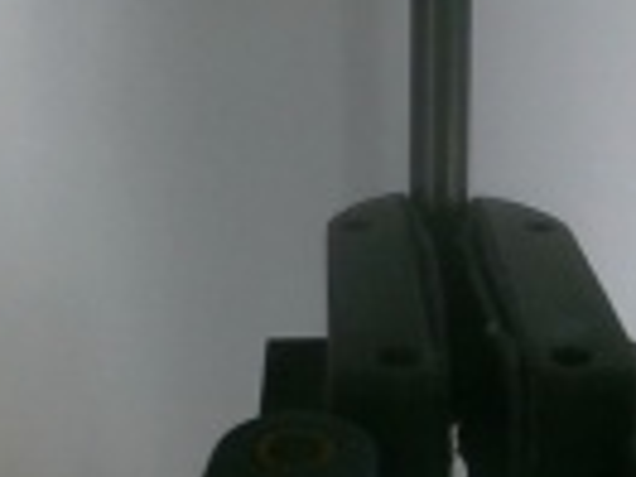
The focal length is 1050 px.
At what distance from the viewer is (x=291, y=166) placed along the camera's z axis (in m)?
0.173

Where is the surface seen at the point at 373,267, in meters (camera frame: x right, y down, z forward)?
(0.005, 0.003, 0.098)

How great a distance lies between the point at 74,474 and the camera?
18.8 cm

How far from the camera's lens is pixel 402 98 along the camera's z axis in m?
0.168

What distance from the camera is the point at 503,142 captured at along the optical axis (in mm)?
166

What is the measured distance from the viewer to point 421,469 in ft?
0.262

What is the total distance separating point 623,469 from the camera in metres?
0.075

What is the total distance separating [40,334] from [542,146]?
9.2 centimetres

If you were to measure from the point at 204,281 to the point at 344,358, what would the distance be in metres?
0.099

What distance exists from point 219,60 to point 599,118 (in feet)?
0.205

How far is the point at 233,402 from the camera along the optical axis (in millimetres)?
180

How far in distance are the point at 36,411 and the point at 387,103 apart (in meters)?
0.083

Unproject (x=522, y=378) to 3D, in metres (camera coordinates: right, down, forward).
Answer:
(0.016, 0.011, 0.080)

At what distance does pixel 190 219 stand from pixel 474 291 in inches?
3.57

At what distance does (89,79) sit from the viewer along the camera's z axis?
17.8 cm

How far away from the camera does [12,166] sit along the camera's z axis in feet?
0.600

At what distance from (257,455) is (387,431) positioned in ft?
0.038

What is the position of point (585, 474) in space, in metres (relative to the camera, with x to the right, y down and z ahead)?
(0.020, 0.018, 0.079)
